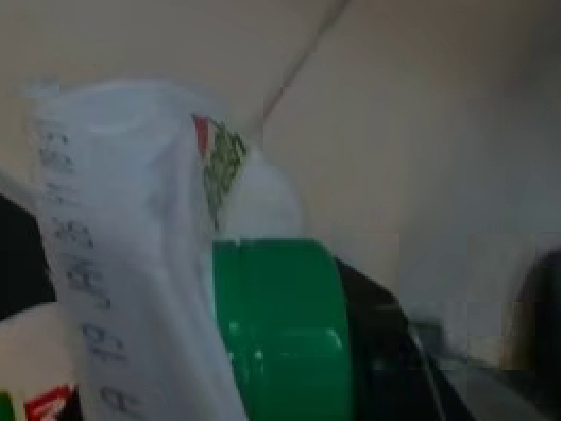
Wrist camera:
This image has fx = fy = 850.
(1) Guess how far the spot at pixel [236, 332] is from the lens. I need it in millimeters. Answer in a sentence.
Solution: Relative to the camera, the spot at pixel [236, 332] sits at a depth of 76 millimetres.
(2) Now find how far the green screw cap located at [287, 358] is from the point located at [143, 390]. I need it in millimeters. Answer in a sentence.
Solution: The distance of the point located at [143, 390] from the green screw cap located at [287, 358] is about 15 millimetres.
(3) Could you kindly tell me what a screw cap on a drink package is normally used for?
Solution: Closing and resealing the package.
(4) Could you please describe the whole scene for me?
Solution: A white package with printed characters and a green cap is seen up close, tilted in front of a pale tiled surface with a dark grout line. Dark shapes sit near the edges, and part of another pale item with red and green markings shows in the lower left corner. The picture is dim and somewhat blurry.
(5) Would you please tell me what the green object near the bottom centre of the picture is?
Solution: It is a green plastic cap.
